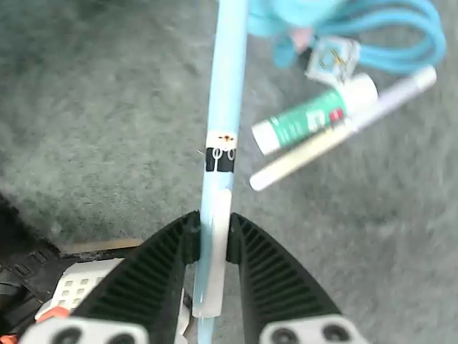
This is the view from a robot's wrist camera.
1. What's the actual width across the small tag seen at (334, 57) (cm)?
about 3.2 centimetres
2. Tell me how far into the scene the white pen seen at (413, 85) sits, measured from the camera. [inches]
about 9.0 inches
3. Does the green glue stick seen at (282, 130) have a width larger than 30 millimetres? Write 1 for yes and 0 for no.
0
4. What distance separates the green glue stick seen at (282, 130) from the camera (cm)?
about 21.4 centimetres
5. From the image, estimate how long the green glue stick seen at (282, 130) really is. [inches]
about 3.3 inches
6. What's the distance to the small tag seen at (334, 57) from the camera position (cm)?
about 21.8 centimetres
